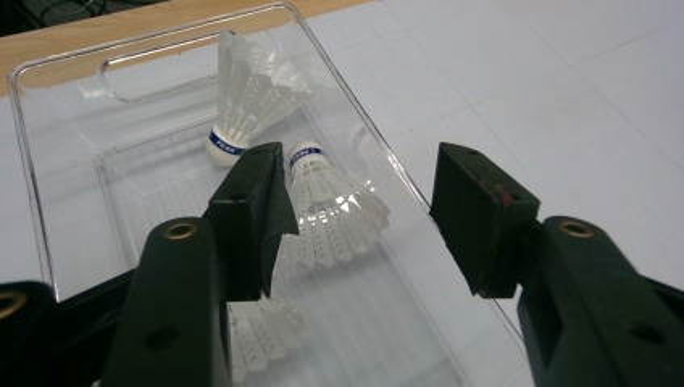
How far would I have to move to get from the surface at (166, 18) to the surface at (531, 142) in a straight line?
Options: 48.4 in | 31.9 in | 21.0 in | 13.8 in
13.8 in
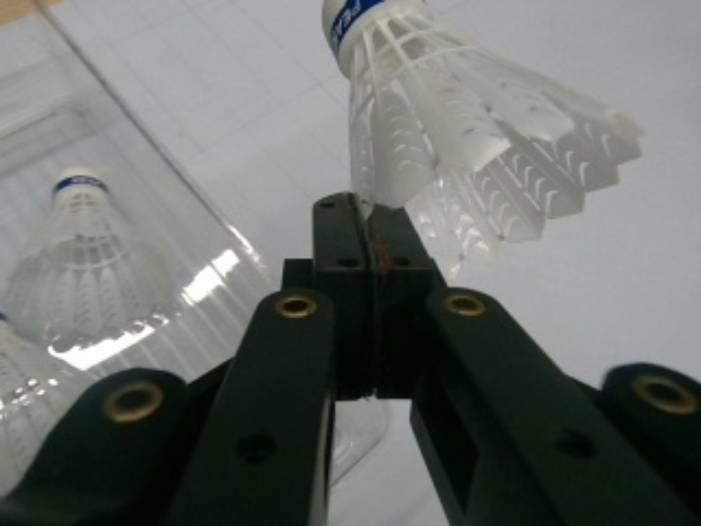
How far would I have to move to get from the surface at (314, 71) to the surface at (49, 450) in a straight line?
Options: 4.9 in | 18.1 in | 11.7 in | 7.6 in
11.7 in
